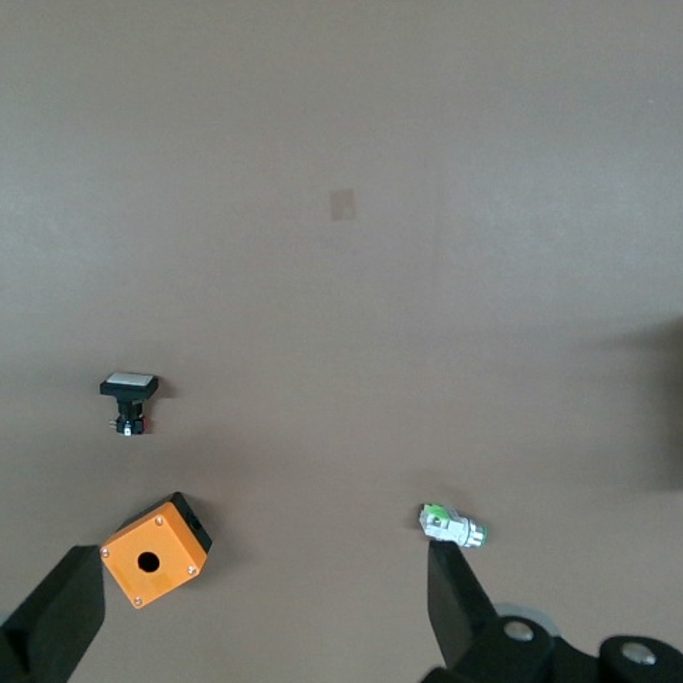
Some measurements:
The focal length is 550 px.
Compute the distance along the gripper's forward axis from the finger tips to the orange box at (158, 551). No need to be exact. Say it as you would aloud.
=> Thirty-five centimetres.
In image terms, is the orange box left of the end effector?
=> Yes.
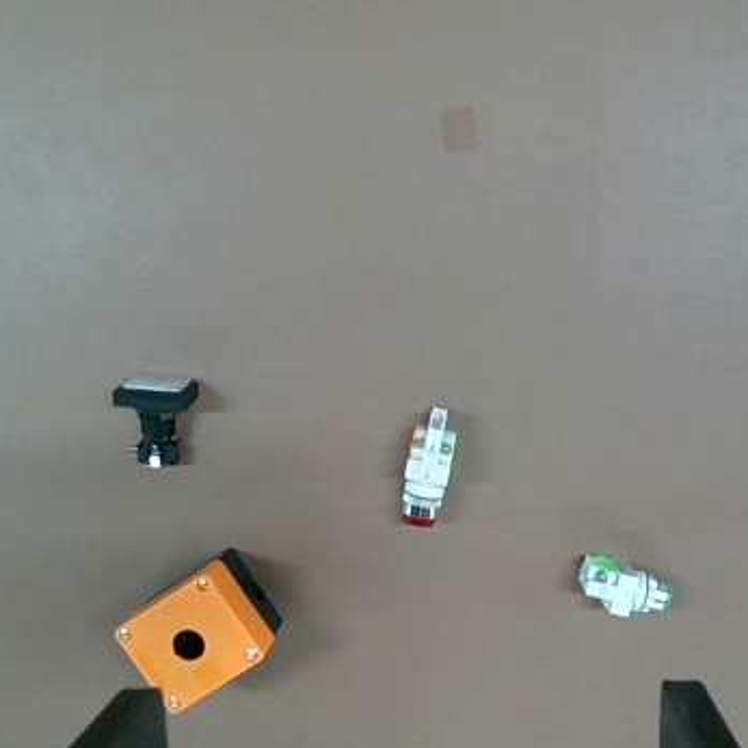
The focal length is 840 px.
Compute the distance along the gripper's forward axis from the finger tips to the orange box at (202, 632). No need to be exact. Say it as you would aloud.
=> Thirty-nine centimetres.
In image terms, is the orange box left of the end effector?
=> Yes.
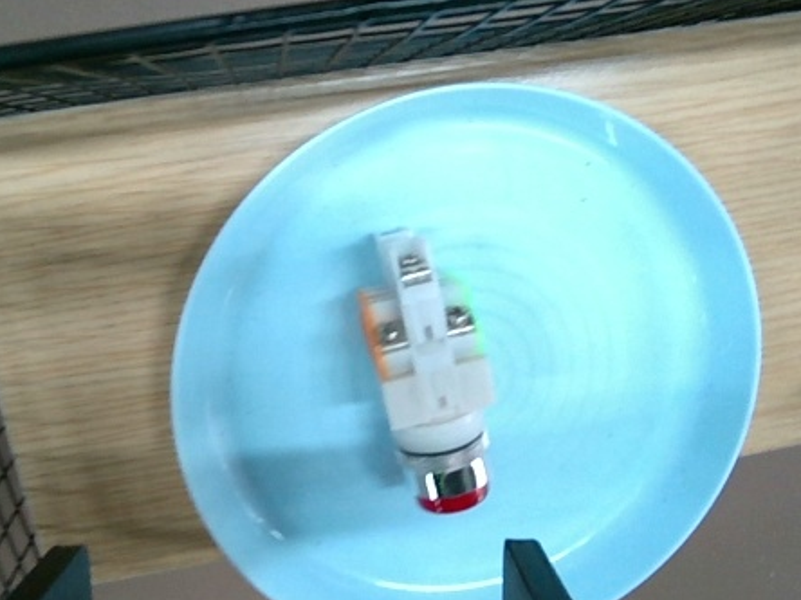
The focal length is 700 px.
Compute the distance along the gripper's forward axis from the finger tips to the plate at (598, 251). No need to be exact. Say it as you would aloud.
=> Seven centimetres.
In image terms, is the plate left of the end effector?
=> No.
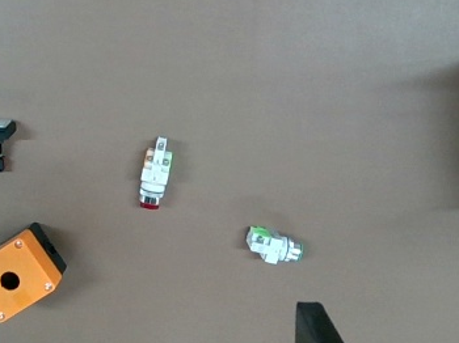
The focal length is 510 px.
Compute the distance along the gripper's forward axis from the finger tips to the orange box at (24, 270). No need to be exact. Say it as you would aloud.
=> Thirty-nine centimetres.
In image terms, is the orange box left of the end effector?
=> Yes.
